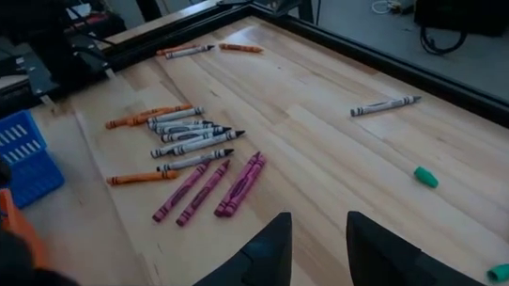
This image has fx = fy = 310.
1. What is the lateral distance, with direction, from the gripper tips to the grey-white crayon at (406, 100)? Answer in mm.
135 millimetres right.
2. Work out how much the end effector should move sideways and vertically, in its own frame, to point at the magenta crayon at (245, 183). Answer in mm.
58 millimetres left, then 71 millimetres down.
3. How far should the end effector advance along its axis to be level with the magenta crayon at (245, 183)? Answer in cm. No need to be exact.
Roughly 20 centimetres.
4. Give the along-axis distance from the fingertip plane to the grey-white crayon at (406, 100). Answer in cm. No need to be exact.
Roughly 30 centimetres.
